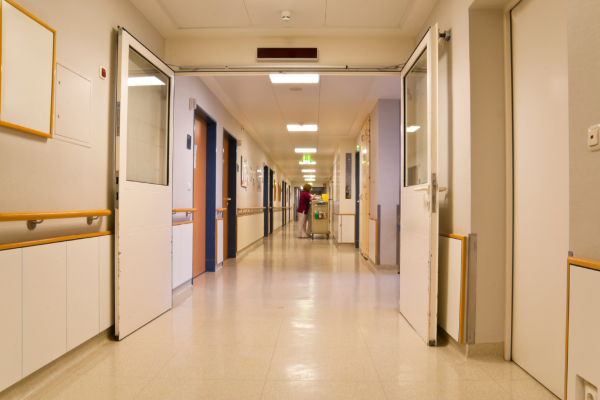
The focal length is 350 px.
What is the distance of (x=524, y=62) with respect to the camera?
2164mm

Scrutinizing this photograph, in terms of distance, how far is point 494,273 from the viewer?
231 cm

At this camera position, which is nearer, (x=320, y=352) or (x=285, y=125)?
(x=320, y=352)

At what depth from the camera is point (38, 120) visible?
196cm

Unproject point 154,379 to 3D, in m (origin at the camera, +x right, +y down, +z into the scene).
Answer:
(-0.84, 1.04, 2.02)

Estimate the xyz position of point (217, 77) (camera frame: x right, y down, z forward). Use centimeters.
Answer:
(-112, -167, 474)

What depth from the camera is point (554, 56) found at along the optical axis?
189 cm

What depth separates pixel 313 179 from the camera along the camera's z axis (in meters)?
23.5

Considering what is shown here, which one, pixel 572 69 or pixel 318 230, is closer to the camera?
pixel 572 69

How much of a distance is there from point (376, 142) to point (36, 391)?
5240mm

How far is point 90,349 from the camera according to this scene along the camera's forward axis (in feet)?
7.86

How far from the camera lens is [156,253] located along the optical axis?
3.11 meters

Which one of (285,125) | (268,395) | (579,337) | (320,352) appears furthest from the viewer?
(285,125)

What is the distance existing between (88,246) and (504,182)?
282 centimetres

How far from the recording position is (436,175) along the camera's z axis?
8.16ft

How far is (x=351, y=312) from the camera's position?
3.36m

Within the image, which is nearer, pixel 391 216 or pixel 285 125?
pixel 391 216

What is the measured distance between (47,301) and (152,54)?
217cm

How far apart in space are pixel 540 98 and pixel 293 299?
2845 millimetres

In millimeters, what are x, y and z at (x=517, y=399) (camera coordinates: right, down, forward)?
(1134, 1038, 1815)

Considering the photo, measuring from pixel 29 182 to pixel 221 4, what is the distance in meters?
2.09

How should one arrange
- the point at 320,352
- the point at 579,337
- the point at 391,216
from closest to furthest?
1. the point at 579,337
2. the point at 320,352
3. the point at 391,216

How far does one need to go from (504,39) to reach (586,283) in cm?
182
